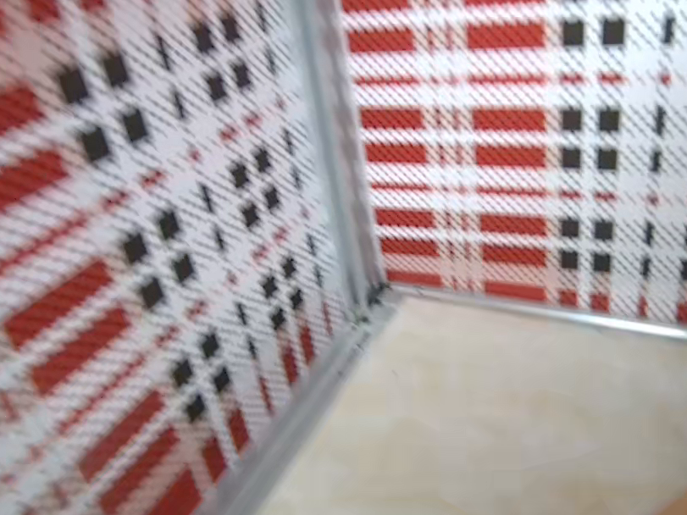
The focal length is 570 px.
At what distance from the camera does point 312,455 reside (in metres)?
0.44

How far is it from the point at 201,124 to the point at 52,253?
0.450 ft

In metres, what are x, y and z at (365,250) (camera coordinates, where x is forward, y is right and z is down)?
(0.619, 0.028, -0.008)

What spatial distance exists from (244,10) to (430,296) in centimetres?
31.9

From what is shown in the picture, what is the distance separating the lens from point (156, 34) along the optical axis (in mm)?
392

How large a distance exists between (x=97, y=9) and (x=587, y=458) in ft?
1.35

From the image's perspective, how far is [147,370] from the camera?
1.386 feet

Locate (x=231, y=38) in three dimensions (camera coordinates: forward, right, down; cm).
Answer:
(45.2, -8.2, -15.8)

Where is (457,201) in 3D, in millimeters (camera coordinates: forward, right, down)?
(557, 116, -53)

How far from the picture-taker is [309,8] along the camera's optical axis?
495 millimetres

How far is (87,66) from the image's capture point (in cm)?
35.4

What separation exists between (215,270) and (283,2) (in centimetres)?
22.1

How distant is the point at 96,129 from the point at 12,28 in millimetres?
66

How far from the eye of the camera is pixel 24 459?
0.35 metres

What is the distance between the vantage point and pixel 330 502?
1.319 ft

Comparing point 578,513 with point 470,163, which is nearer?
point 578,513

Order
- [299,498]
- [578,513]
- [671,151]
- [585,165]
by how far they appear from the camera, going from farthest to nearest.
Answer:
1. [585,165]
2. [671,151]
3. [299,498]
4. [578,513]

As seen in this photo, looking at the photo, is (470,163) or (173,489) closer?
(173,489)

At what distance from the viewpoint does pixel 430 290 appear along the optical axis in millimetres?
626

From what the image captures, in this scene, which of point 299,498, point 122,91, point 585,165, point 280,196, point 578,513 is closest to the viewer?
point 578,513

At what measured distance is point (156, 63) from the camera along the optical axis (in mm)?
396

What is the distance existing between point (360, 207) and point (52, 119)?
0.32 meters

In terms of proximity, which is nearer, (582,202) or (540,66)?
(540,66)
